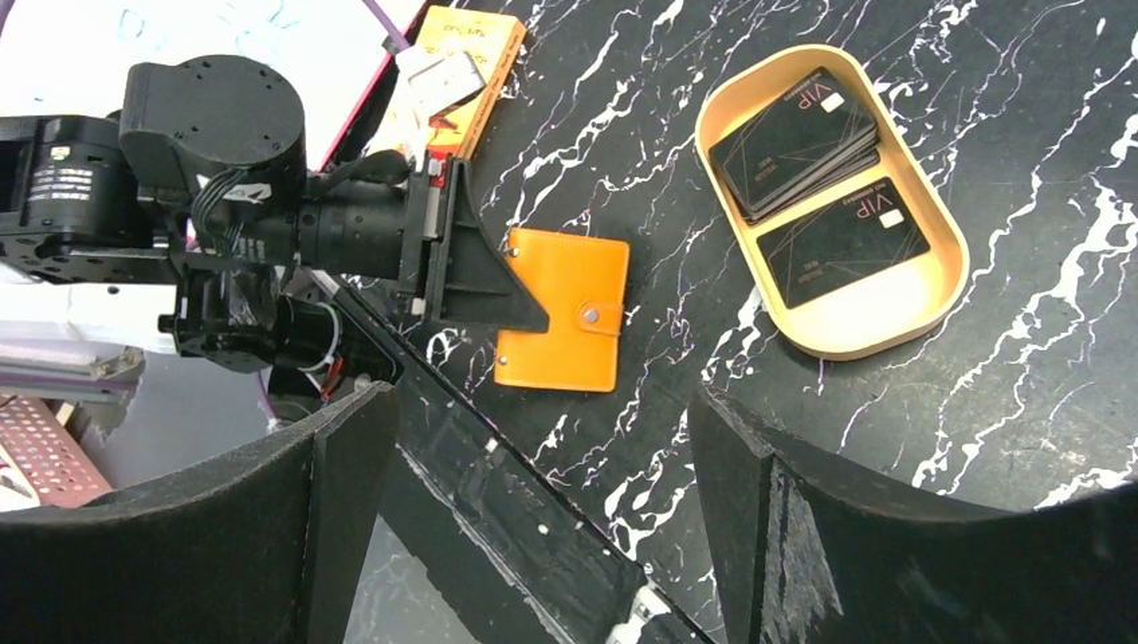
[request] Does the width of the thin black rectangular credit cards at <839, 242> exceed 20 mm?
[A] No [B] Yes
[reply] B
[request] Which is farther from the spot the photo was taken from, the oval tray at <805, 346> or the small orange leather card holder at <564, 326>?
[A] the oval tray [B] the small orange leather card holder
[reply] B
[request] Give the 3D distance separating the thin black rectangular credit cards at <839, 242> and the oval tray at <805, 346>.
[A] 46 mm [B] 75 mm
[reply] B
